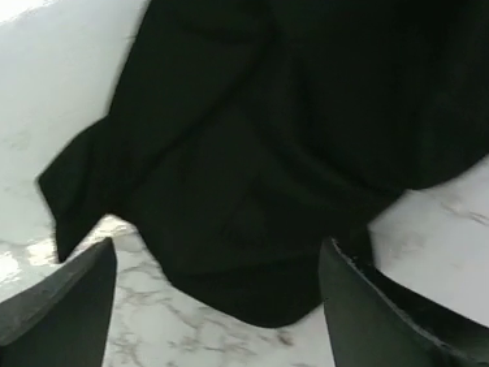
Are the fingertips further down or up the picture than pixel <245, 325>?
Up
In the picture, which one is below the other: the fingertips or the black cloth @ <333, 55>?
The fingertips
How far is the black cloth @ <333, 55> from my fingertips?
About 123 millimetres
